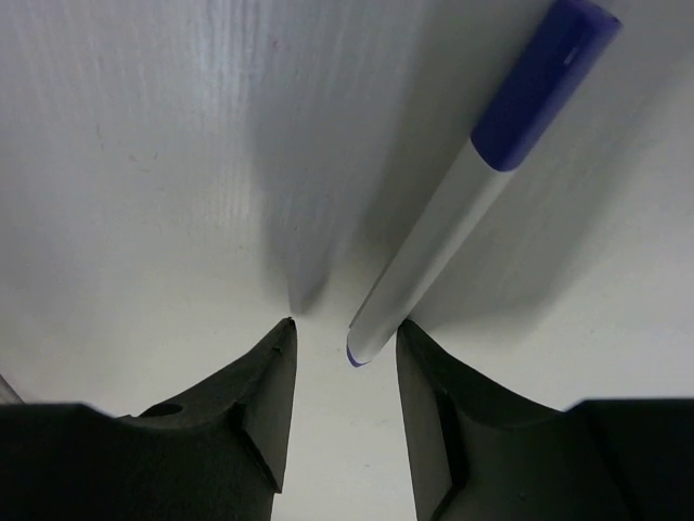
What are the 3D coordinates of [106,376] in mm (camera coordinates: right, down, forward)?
(-137, 61, 233)

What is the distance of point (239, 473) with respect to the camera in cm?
6.9

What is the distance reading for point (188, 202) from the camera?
0.412 ft

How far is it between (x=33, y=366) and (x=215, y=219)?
0.202m

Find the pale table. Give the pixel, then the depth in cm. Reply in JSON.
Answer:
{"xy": [140, 141], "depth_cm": 11.3}

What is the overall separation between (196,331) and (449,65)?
14.4 cm

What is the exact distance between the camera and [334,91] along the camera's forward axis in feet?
0.303

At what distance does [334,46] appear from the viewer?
0.086m

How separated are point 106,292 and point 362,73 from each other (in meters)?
0.141

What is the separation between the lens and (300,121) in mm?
99

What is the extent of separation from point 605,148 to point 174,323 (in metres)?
0.164

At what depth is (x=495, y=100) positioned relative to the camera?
0.085 meters

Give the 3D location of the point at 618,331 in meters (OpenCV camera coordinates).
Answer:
(0.079, 0.020, 0.127)

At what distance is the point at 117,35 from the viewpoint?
9.3 centimetres

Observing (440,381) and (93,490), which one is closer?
(93,490)

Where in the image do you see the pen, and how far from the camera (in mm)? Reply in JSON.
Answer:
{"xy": [455, 206], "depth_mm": 105}

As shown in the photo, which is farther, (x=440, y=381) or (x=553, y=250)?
(x=553, y=250)

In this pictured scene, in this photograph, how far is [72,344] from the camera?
214 mm

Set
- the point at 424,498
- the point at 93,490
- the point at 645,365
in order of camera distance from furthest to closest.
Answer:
the point at 645,365 → the point at 424,498 → the point at 93,490
